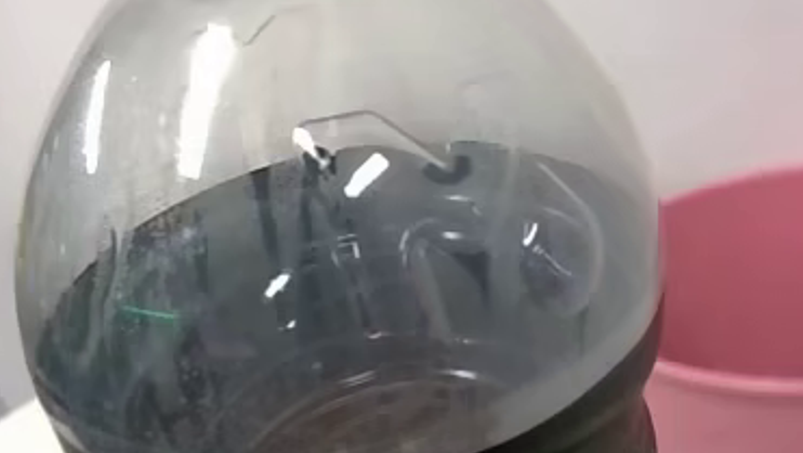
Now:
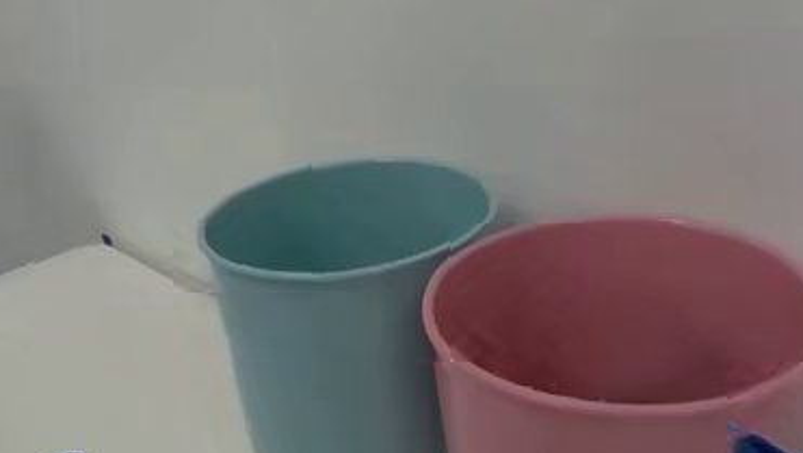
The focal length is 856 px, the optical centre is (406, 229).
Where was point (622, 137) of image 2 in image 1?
[729, 90]
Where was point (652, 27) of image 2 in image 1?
out of view
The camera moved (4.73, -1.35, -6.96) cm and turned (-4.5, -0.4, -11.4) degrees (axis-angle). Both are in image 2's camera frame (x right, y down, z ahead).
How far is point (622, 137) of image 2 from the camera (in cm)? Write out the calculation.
Same point in image 1: (729, 90)
Lens distortion: small
Without the rotation = (729, 90) rotated by (4.5, 0.4, 11.4) degrees = (768, 89)
Parallax in x = 768 - 622 = 146 px
Pixels from centre = 768 - 406 = 362 px
Depth = (focal length × move right - pixels from centre × move ahead) / parallax = (856 × 4.73 - 362 × (-6.96)) / 146 = (4048.88 - (-2519.52)) / 146 = 6568.4 / 146 = 45.0 cm
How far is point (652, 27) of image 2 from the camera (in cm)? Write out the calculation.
Same point in image 1: out of view, so can't triangulate
Depth by eye ≈ 41.1 cm
